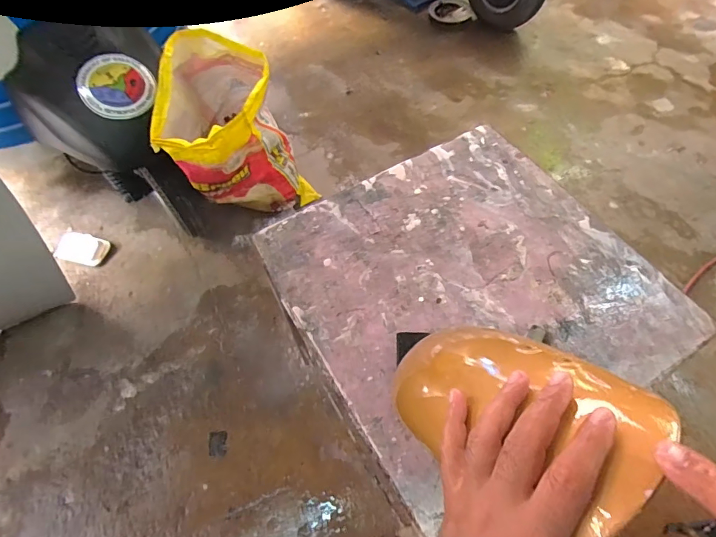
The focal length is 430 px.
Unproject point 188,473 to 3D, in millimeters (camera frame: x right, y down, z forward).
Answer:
(-499, 603, 1251)

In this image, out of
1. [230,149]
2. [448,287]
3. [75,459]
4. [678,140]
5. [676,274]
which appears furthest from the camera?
[678,140]

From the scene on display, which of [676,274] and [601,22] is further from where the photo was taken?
[601,22]

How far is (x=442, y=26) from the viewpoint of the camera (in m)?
2.277

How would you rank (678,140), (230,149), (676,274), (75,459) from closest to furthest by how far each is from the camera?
(230,149)
(75,459)
(676,274)
(678,140)

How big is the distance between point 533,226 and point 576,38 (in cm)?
192.7

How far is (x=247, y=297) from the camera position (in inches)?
60.06

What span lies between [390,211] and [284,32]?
1.945m

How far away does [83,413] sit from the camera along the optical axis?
1325 mm

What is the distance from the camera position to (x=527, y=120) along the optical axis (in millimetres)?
1917

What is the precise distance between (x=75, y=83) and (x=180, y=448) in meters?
1.086

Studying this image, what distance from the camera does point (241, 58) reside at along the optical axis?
120.9 centimetres

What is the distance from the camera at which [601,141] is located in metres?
1.827

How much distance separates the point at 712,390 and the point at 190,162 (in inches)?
68.59

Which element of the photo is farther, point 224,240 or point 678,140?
point 678,140

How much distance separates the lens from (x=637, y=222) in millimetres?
1631

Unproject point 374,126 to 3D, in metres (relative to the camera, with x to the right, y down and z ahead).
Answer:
(0.074, -0.644, 1.930)

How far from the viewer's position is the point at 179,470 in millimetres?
1257

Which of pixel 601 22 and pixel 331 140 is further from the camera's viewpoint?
pixel 601 22

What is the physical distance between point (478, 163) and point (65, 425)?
1.420 metres

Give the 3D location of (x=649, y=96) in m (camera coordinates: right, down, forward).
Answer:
(1.310, -0.772, 1.914)

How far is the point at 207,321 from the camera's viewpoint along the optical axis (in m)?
1.493

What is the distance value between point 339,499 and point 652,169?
1696mm
